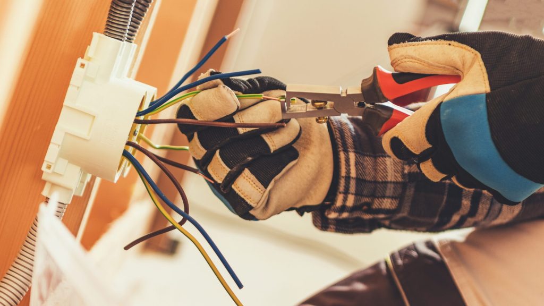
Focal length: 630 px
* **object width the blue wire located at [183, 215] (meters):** 0.003
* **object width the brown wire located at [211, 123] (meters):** 0.003
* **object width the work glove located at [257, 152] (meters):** 0.125
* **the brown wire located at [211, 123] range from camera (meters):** 0.447
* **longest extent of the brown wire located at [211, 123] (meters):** 0.107
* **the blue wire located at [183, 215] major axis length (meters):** 0.129
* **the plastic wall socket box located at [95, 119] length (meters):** 0.114
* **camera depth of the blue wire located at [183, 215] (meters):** 0.448
